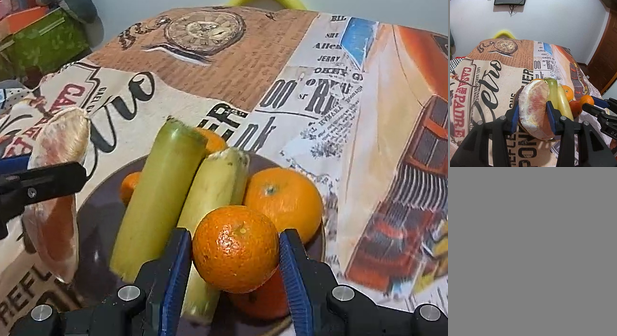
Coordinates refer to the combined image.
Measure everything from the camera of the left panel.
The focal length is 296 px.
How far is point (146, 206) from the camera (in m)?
0.18
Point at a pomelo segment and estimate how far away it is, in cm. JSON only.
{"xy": [63, 141], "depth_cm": 15.7}
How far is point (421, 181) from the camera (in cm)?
23.1
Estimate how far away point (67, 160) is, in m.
0.16
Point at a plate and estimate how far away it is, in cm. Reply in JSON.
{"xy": [97, 212], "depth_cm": 22.8}
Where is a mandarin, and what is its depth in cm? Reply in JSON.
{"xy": [236, 248], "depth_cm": 10.5}
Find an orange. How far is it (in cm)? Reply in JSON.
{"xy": [283, 201], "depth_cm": 18.8}
